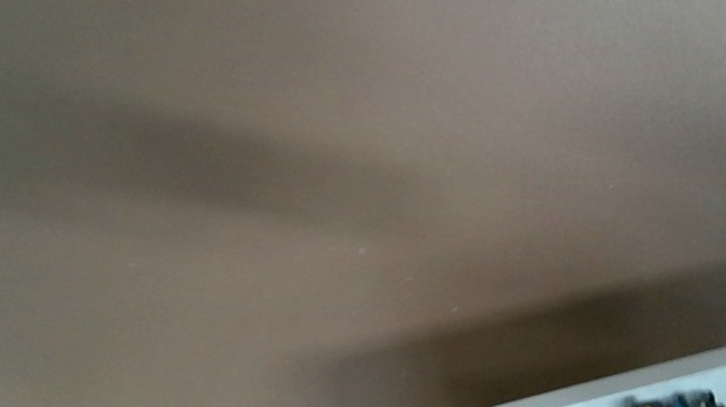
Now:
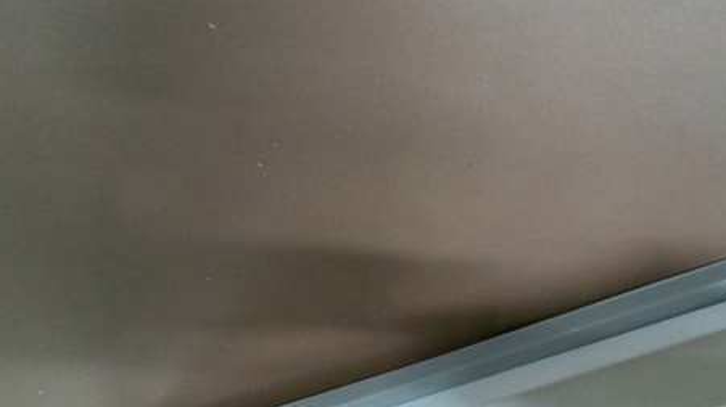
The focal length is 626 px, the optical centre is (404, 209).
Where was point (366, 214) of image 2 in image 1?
out of view
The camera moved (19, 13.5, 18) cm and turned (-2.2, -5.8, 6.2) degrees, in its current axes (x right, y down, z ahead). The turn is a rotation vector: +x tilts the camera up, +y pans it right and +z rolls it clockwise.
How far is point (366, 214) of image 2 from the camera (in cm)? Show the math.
Match in image 1: out of view, so can't triangulate
Depth ≈ 21.4 cm
